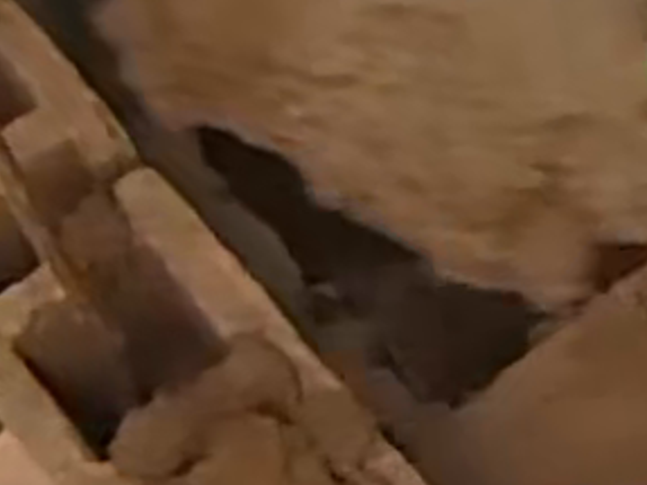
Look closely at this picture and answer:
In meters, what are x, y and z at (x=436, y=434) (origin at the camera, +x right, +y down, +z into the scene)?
(0.151, 0.256, 2.124)

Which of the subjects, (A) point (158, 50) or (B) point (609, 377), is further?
(B) point (609, 377)

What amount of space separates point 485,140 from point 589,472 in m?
1.63

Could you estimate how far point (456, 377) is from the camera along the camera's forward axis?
216.0 cm

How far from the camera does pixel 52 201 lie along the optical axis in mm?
871

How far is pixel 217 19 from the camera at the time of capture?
1.971 feet

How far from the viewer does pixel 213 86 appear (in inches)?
24.34

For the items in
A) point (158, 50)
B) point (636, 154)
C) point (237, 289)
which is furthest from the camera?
point (237, 289)

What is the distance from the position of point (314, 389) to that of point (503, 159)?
291mm

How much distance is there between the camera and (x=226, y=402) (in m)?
0.80

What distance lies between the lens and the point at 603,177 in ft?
1.79

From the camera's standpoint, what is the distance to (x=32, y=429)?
0.83 m

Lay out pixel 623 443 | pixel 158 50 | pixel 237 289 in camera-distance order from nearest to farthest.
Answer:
1. pixel 158 50
2. pixel 237 289
3. pixel 623 443

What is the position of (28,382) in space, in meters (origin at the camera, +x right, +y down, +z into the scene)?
(-0.149, 0.071, 0.830)

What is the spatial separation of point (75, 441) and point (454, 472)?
1336 mm

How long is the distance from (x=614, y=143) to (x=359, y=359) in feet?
5.35

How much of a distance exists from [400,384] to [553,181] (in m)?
1.61

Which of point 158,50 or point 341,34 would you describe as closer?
point 341,34

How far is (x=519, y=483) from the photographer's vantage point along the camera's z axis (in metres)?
2.10

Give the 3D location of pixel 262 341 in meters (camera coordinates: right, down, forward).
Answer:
(-0.030, 0.050, 0.816)

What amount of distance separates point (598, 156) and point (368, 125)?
8.2cm

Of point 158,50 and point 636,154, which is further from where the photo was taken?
point 158,50

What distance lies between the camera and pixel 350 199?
1.898ft
